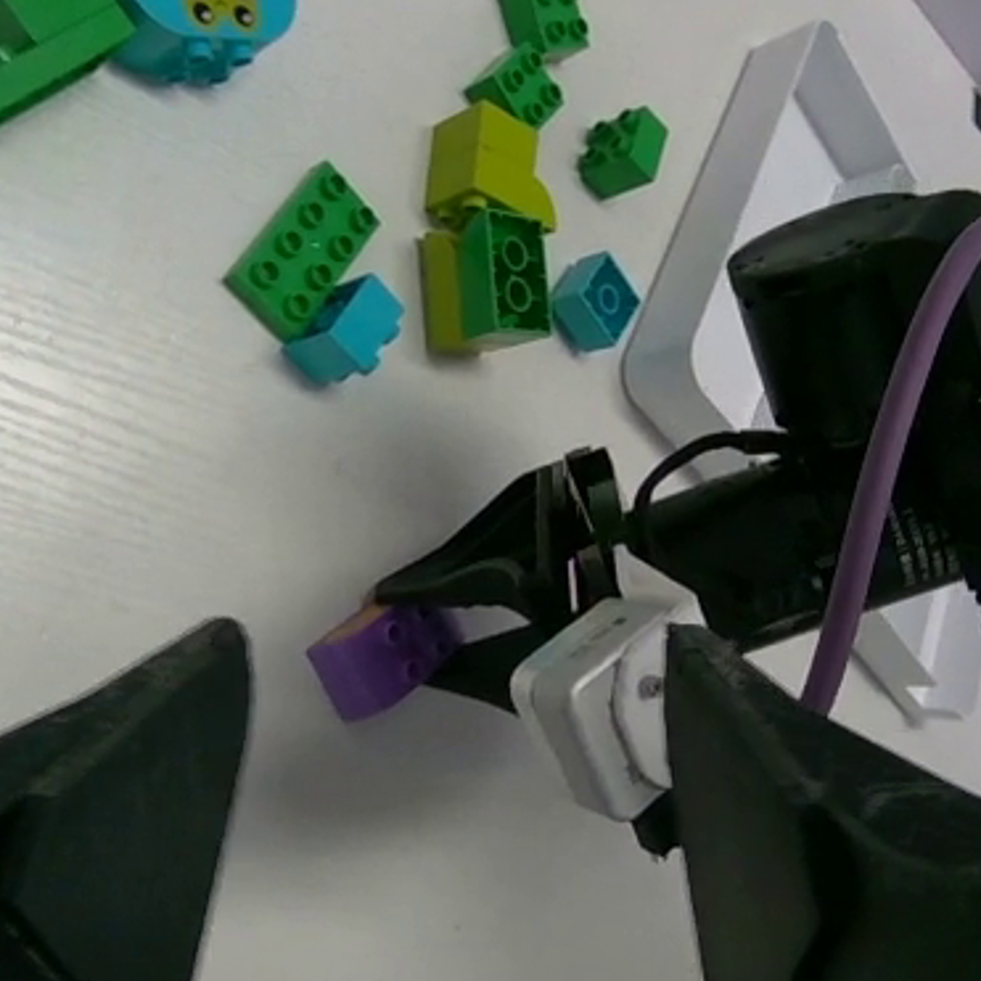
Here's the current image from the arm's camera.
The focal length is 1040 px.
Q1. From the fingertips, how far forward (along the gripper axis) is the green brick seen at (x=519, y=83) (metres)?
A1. 0.345 m

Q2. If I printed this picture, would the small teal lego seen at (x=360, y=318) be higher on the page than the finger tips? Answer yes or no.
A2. Yes

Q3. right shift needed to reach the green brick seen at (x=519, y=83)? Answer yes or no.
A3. Yes

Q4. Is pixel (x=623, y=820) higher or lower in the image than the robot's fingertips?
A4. Lower

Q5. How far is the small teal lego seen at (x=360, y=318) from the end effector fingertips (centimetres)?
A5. 23.7 cm

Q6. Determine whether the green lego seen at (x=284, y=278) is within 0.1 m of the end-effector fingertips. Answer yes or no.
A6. No

